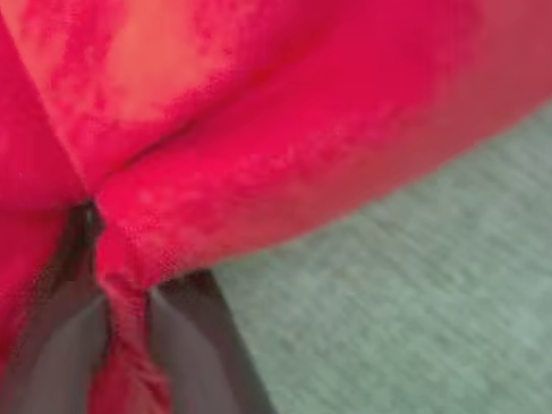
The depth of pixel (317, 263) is 87 mm.
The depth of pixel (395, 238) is 85 mm.
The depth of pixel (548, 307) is 86 mm.
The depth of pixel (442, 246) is 85 mm.
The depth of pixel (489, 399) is 90 mm.
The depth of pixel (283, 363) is 91 mm.
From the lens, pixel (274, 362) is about 91 mm away.
